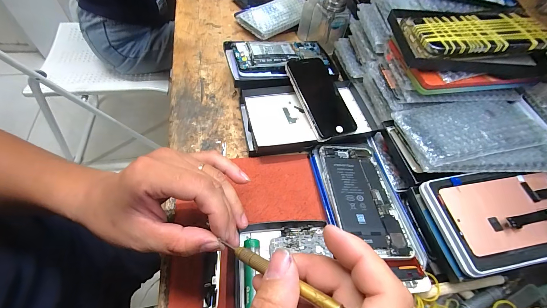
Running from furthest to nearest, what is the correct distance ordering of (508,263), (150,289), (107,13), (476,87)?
(150,289), (107,13), (476,87), (508,263)

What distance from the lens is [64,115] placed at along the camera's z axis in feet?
3.807

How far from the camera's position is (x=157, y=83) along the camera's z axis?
0.807 meters

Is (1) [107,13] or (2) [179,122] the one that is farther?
(1) [107,13]

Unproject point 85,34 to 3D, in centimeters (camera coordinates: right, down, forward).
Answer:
(-50.6, -32.3, 69.3)

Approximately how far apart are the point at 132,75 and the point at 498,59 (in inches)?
34.35

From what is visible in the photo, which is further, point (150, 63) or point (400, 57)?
point (150, 63)

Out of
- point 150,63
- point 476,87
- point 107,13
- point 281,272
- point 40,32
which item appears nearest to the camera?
point 281,272

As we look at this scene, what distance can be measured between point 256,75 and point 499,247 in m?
0.353

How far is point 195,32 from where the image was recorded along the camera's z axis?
0.491m

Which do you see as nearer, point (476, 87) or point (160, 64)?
point (476, 87)

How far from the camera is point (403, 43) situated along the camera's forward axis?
1.062 ft

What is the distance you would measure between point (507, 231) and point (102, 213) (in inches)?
14.73

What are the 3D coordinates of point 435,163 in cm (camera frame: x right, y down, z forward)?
(17.6, 1.0, 27.8)

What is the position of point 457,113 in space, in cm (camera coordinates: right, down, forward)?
(23.1, -5.1, 32.2)

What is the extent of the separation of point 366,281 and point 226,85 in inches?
14.57

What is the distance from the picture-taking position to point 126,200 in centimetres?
18.7

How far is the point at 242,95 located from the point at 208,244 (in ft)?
0.791

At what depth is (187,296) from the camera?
0.821ft

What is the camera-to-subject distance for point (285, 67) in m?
0.391

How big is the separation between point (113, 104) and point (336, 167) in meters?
1.261

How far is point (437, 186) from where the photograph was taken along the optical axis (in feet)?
0.928

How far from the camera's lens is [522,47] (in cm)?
28.3
